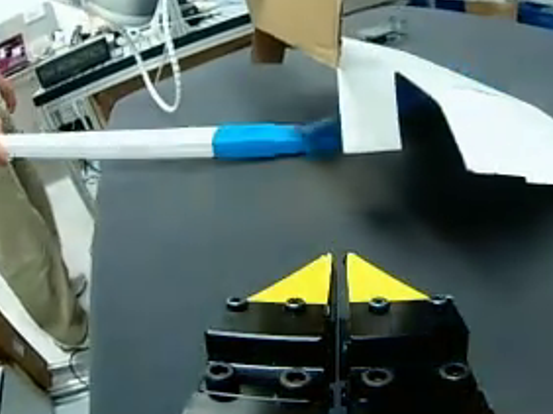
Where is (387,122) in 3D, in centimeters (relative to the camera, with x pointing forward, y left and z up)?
(21.3, -5.9, 4.5)

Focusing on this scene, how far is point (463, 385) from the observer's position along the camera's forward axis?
71mm

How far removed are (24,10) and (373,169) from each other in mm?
3488

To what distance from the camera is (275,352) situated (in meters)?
0.085

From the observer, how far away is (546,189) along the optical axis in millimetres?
262

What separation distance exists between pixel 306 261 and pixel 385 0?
7.337ft

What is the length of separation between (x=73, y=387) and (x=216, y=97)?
106.1 cm

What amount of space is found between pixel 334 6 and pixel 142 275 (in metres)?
0.251

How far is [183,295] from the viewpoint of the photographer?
0.972 ft

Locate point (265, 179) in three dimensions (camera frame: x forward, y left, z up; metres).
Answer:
(0.395, 0.010, 0.026)

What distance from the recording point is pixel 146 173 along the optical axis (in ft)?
1.569

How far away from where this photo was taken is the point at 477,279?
22.8 cm

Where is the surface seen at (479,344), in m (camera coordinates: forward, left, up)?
(0.195, -0.103, -0.079)

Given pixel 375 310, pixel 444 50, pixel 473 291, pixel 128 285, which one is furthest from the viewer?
pixel 444 50

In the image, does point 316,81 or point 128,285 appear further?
point 316,81

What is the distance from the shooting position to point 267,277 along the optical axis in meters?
0.289

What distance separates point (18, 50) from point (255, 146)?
310.3cm

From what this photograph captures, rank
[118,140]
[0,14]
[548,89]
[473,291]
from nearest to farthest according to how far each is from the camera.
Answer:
[473,291]
[548,89]
[118,140]
[0,14]

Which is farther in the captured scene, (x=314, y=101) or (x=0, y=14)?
(x=0, y=14)

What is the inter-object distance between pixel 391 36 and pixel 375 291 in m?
0.677

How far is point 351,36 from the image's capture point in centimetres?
71.6

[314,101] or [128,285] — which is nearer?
[128,285]

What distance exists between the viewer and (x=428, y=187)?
313mm
